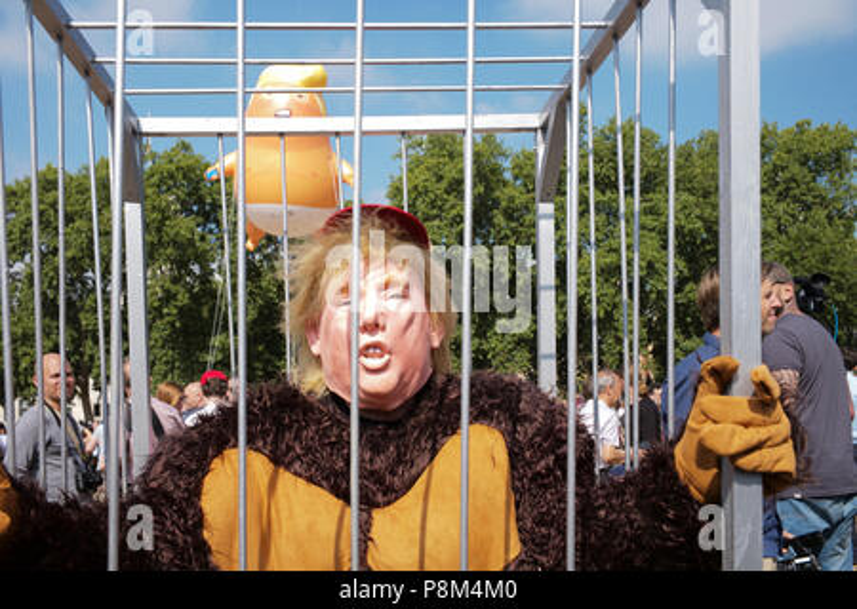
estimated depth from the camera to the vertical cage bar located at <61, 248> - 2.66 m
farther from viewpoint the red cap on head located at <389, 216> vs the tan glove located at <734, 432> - the red cap on head
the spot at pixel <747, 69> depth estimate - 2.11 m
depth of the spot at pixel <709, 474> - 2.23 m
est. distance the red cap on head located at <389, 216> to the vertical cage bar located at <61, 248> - 0.73 m
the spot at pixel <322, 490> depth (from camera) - 2.31 m
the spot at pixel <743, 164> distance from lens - 2.11 m
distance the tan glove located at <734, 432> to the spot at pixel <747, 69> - 0.62 m
